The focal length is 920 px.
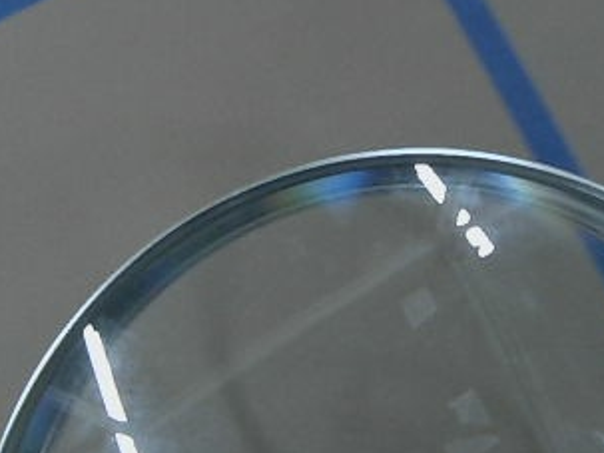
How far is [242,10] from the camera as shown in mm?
255

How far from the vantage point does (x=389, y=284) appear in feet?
0.800

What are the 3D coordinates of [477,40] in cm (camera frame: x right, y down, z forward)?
(4.9, -5.1, 25.1)

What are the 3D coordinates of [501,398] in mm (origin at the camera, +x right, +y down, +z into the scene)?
(53, 45, 246)

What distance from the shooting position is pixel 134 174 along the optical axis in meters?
0.258

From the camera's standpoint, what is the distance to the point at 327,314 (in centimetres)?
24.5

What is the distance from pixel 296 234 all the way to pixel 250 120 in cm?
3.6

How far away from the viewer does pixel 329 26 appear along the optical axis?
9.99 inches

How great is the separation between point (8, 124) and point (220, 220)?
0.249 ft

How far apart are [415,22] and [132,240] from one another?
9.8 centimetres

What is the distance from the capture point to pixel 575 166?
9.86 inches

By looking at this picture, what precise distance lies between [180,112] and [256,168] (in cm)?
2.6

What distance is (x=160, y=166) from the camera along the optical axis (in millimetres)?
257

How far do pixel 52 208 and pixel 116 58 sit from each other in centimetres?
4.5

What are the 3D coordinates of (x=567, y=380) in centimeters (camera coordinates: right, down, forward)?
(7.0, 4.1, 24.5)

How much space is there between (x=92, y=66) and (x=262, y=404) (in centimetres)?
10.3

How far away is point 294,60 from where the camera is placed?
25.4cm

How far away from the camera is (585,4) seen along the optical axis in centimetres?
24.9
